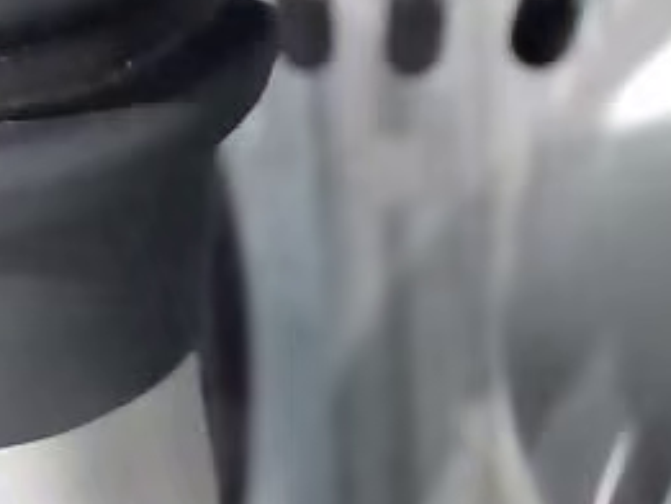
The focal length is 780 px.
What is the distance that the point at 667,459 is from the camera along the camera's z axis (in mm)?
143

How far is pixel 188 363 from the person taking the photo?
60mm

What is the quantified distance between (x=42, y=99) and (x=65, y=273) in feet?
0.037

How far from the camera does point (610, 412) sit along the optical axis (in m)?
0.182

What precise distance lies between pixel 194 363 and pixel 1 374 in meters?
0.013

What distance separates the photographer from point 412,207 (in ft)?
1.932

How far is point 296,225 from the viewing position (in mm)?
536

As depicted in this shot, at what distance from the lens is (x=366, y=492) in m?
0.625

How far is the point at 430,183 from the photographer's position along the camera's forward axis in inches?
22.91

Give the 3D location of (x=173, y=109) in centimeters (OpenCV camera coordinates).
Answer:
(-1.1, -0.9, 5.2)

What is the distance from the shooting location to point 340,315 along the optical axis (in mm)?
600

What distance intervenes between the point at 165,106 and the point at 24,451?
0.025 meters

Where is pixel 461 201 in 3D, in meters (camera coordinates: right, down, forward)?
(0.094, -0.038, 0.574)

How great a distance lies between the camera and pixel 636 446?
157 mm

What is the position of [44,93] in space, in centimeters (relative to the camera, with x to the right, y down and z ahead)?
(-1.7, -0.9, 4.7)
